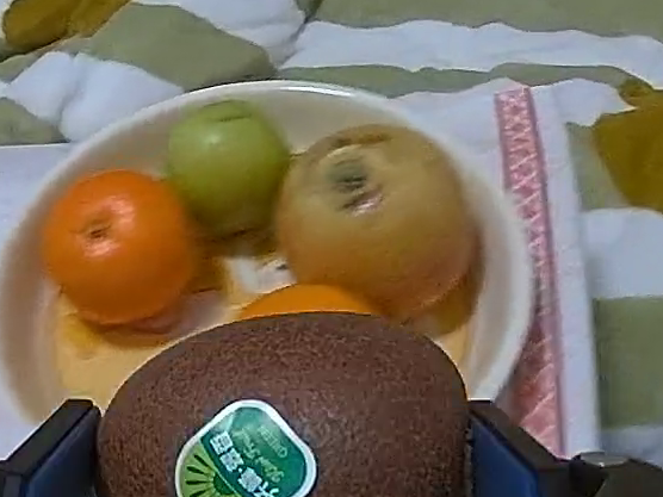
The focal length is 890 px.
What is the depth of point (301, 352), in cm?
12.2
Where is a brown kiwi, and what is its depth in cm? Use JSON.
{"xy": [364, 396], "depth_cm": 11.6}
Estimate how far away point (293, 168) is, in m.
0.319
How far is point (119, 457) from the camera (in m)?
0.120
